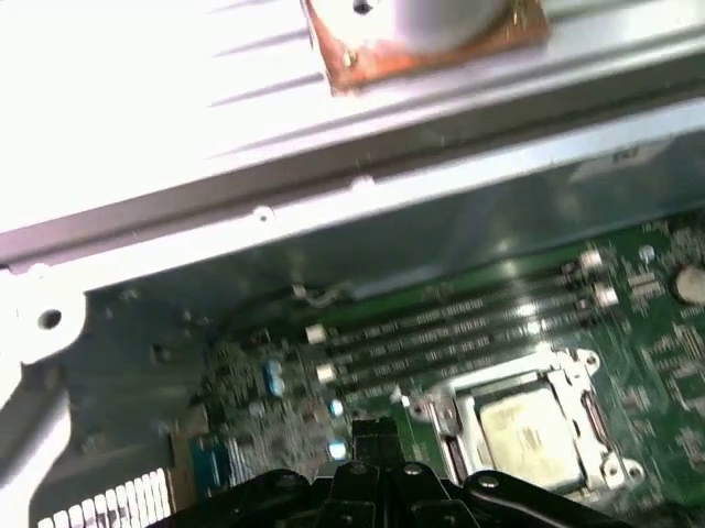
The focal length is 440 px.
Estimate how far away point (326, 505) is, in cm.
9.3
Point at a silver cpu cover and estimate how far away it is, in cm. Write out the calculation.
Location: (522, 418)
Edge pixels: (446, 465), (600, 415)
Apparent size = sqrt((600 - 446)**2 + (465 - 415)**2) = 162 px
True size ~ 8.1 cm
Depth = focal length * true size / apparent size = 440 * 8.1 / 162 = 22.0 cm
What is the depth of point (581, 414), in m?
0.215
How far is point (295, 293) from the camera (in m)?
0.196
